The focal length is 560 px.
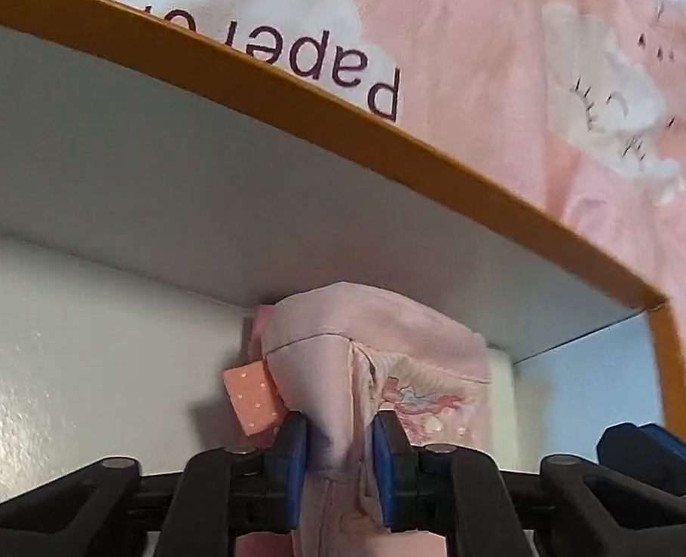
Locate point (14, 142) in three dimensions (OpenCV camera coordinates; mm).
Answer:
(-91, -38, 133)

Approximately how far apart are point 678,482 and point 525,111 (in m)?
0.208

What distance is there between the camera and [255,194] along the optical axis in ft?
0.521

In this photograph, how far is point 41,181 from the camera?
15.0 cm

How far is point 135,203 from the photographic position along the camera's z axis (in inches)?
6.35

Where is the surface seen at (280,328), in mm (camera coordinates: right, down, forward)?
(-18, 14, 162)

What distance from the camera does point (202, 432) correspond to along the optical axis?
19.6 centimetres

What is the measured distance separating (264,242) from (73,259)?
0.074m

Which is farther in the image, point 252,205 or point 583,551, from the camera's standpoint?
point 252,205

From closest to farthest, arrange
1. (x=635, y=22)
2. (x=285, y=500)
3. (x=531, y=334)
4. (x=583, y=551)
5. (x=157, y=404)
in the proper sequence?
(x=583, y=551)
(x=285, y=500)
(x=157, y=404)
(x=531, y=334)
(x=635, y=22)

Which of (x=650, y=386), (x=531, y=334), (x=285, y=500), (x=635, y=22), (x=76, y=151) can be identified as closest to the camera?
(x=285, y=500)

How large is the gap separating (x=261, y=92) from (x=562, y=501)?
4.17 inches

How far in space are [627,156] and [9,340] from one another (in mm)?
436

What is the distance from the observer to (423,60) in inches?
9.59

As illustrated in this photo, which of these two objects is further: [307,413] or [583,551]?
[307,413]

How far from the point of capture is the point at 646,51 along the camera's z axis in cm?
43.0

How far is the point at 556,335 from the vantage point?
0.248 metres

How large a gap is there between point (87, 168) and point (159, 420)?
0.093 metres

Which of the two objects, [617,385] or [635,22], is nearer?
[617,385]

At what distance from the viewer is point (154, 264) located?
195 mm

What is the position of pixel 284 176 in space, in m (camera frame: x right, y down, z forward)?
(-0.016, -0.028, 0.151)

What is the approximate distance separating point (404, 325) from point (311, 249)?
40 mm

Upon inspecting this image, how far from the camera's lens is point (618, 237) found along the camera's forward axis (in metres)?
0.290
